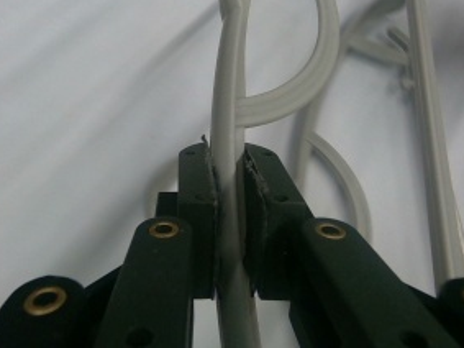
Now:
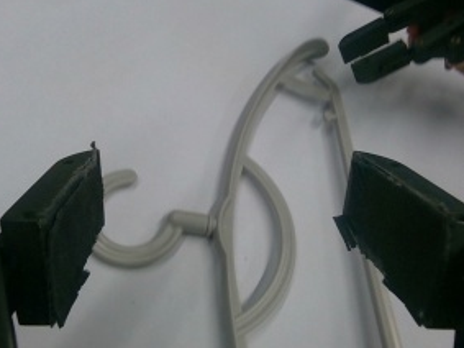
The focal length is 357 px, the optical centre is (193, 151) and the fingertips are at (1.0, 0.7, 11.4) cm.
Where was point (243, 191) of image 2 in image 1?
[312, 170]
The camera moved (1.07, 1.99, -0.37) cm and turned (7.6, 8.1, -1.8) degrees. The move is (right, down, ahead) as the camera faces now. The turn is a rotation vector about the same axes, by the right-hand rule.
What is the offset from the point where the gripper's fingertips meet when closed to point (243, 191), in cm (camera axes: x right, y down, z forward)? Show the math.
Same point in image 1: (312, 170)
Lens distortion: small
Corrected for the turn = (312, 170) rotated by (-7.6, -8.1, 1.8) degrees = (258, 220)
Shift in y = 220 - 191 = 29 px
Pixels from centre = 220 - 151 = 69 px
Depth = (focal length × move down - pixels from centre × move ahead) / shift = (357 × 1.99 - 69 × (-0.37)) / 29 = (710.43 - (-25.53)) / 29 = 735.96 / 29 = 25.4 cm
Right of the camera = (x - centre x) × depth / focal length = (243 - 193) × 25.4 / 357 = 3.6 cm
Down from the camera = (y - centre y) × depth / focal length = (191 - 151) × 25.4 / 357 = 2.8 cm
From the fingertips = (right, down, depth) - fingertips = (3.6, 2.8, 25.4) - (1.0, 0.7, 11.4) = (2.6, 2.1, 14.0) cm
Would closing now pinch that exact spot? no
